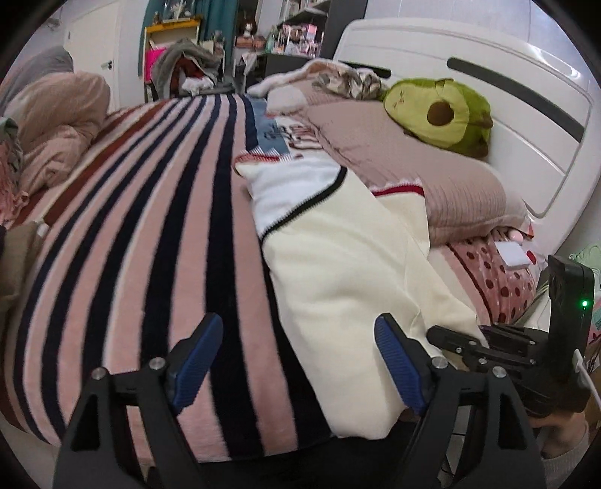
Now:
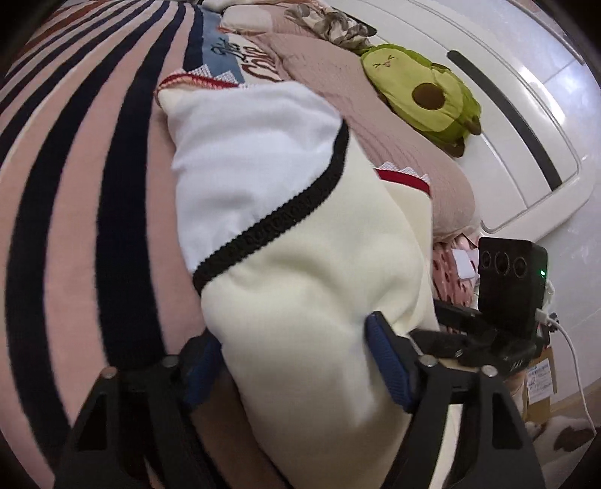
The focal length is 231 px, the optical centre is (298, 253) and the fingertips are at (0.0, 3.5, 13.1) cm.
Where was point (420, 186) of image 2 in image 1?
[412, 189]
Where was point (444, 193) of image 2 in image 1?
[459, 192]
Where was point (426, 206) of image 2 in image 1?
[419, 203]
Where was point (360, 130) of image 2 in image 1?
[377, 166]
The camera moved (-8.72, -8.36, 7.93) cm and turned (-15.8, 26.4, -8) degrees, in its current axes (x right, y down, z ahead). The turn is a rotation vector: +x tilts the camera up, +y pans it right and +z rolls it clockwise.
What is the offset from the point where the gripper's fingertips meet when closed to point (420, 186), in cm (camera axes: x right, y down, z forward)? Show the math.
Same point in image 1: (412, 189)
Lens distortion: noticeable, but triangulation still works here
With the camera's turn undone = (412, 189) rotated by (15.8, -26.4, 8) degrees = (315, 135)
Disparity in x = 315 - 420 = -105 px
Pixels from centre = 315 - 298 = 17 px
Depth = (focal length · move right - pixels from centre · move ahead) / disparity = (231 · (-8.72) - 17 · 7.93) / (-105) = (-2014.32 - 134.81) / (-105) = -2149.13 / (-105) = 20.5 cm
Right of the camera ≈ 12.5 cm
Down from the camera ≈ -6.8 cm
From the fingertips = (right, down, depth) - fingertips = (12.5, -6.8, 20.5) - (0.0, 3.5, 13.1) = (12.5, -10.3, 7.4) cm
Between the fingers? no
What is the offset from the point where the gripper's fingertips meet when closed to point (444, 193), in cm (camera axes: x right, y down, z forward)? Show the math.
Same point in image 1: (459, 192)
Lens distortion: noticeable, but triangulation still works here
With the camera's turn undone = (459, 192) rotated by (15.8, -26.4, 8) degrees = (350, 150)
Disparity in x = 350 - 444 = -94 px
Pixels from centre = 350 - 298 = 52 px
Depth = (focal length · move right - pixels from centre · move ahead) / disparity = (231 · (-8.72) - 52 · 7.93) / (-94) = (-2014.32 - 412.36) / (-94) = -2426.68 / (-94) = 25.8 cm
Right of the camera ≈ 19.7 cm
Down from the camera ≈ -8.0 cm
From the fingertips = (right, down, depth) - fingertips = (19.7, -8.0, 25.8) - (0.0, 3.5, 13.1) = (19.7, -11.5, 12.7) cm
Between the fingers? no
